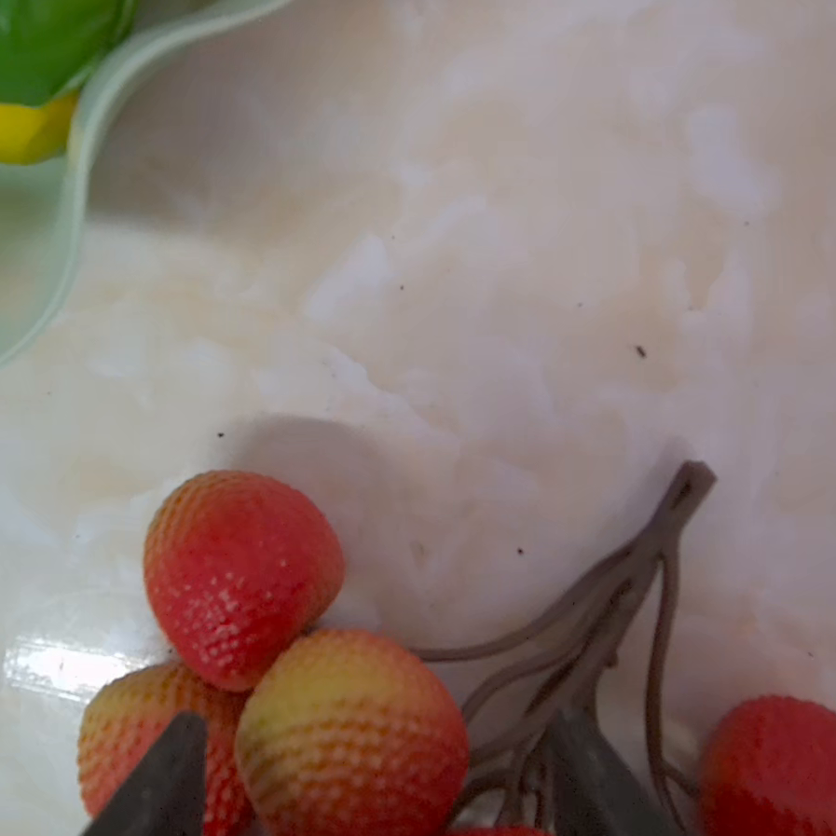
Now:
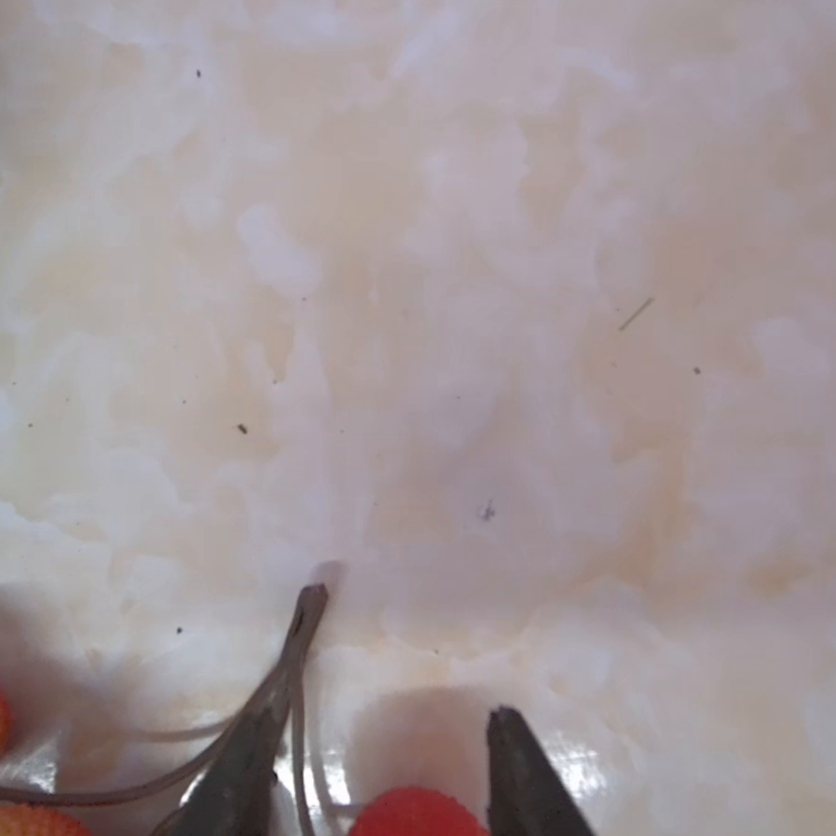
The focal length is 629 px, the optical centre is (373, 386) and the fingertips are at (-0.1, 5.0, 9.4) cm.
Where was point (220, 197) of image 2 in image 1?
[673, 86]
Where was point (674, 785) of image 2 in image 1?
out of view
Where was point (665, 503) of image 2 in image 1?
out of view
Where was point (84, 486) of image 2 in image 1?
[447, 368]
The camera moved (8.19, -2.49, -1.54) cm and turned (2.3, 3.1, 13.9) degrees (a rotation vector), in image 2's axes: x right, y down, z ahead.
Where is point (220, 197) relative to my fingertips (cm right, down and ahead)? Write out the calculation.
Match in image 1: (673, 86)
Lens distortion: small
Corrected for the turn = (673, 86) rotated by (-2.3, -3.1, -13.9) degrees = (553, 66)
Shift in x = 553 - 220 = 333 px
Pixels from centre = 553 - 373 = 180 px
Depth = (focal length * move right - pixels from centre * move ahead) / shift = (629 * 8.19 - 180 * (-1.54)) / 333 = (5151.51 - (-277.2)) / 333 = 5428.71 / 333 = 16.3 cm
Right of the camera: about -4.0 cm
Down from the camera: about -4.6 cm
Offset = (right, down, depth) - fingertips = (-4.0, -4.6, 16.3) - (-0.1, 5.0, 9.4) = (-3.9, -9.6, 6.9) cm
Between the fingers? no
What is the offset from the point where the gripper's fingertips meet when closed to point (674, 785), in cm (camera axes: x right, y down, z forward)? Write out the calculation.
Match in image 1: out of view, so can't triangulate
Depth by eye: about 15.0 cm
Right of the camera: about 7.2 cm
Down from the camera: about 8.9 cm
Offset = (right, down, depth) - fingertips = (7.2, 8.9, 15.0) - (-0.1, 5.0, 9.4) = (7.3, 3.9, 5.6) cm
Between the fingers? no
